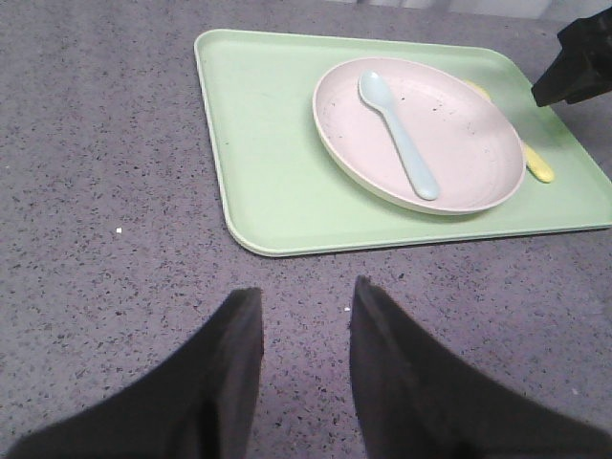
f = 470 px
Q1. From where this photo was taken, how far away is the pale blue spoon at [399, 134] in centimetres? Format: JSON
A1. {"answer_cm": 43.0}

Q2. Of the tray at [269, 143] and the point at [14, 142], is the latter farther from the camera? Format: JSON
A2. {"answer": false}

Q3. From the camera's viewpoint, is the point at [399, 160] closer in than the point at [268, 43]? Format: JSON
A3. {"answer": true}

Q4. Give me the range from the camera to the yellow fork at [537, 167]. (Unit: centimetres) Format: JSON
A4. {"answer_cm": 45.6}

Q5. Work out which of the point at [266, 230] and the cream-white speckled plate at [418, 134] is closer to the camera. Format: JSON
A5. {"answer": "point at [266, 230]"}

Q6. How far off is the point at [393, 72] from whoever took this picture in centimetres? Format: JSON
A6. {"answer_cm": 48.5}

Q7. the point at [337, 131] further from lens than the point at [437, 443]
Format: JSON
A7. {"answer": true}

